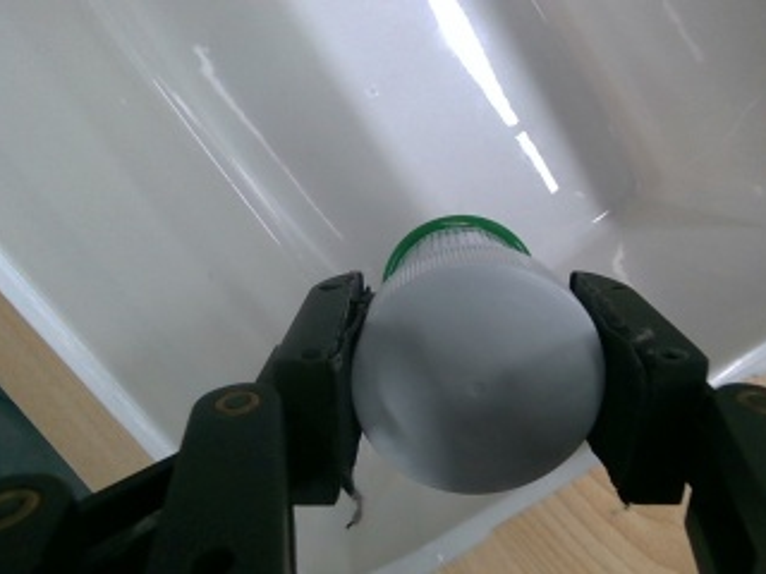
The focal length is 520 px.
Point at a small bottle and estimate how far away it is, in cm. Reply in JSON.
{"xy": [477, 367], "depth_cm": 8.1}
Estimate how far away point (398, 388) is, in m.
0.083
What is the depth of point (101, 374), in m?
0.125
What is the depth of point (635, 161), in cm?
22.3
